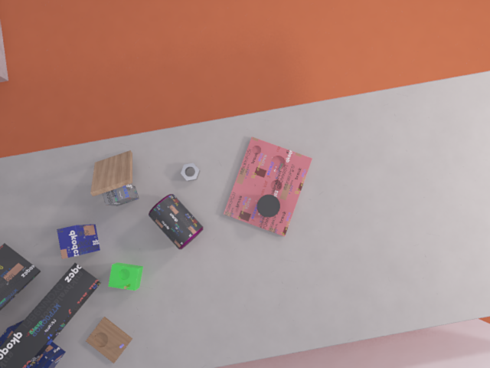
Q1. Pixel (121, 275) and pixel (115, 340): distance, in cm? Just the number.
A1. 15

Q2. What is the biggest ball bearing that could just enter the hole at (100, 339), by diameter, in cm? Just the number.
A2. 3

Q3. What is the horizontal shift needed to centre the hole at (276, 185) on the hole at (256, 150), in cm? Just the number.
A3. 10

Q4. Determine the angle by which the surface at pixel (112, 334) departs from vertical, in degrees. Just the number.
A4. 90

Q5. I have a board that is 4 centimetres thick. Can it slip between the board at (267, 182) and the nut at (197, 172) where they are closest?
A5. Yes.

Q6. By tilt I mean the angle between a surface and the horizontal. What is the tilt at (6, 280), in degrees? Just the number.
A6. 31

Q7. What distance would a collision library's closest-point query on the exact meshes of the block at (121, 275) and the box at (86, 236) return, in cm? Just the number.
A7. 5

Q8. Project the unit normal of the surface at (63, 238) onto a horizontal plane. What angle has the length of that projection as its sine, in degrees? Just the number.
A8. 0

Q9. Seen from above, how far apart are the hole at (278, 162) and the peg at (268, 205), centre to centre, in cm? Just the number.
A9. 11

